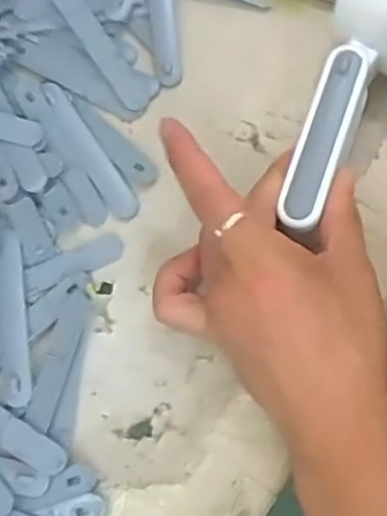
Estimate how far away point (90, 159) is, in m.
0.376
